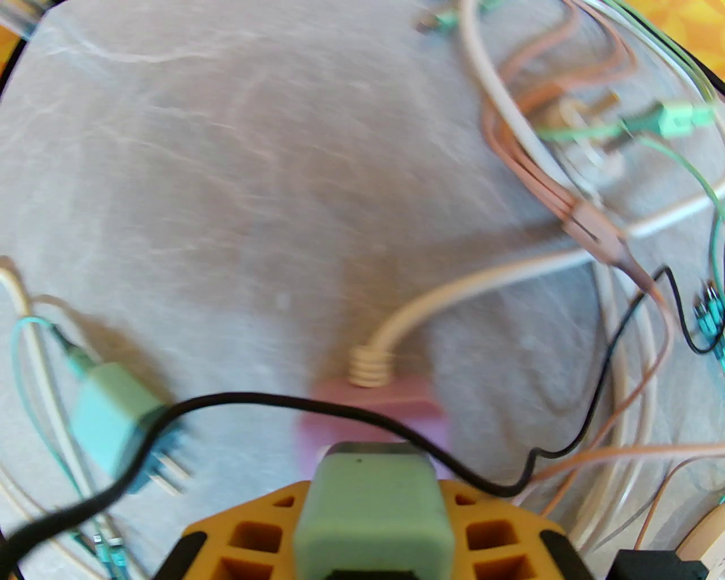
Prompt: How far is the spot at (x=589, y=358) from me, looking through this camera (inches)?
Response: about 5.5 inches

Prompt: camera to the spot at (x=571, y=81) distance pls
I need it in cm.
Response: about 13.1 centimeters

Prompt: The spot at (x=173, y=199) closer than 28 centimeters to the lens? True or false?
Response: true

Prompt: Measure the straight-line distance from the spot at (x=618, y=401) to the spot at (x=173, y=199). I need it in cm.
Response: about 21.6 centimeters

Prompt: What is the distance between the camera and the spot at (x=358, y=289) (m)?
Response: about 0.140 meters

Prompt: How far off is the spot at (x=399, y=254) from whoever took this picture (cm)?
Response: about 13.9 centimeters

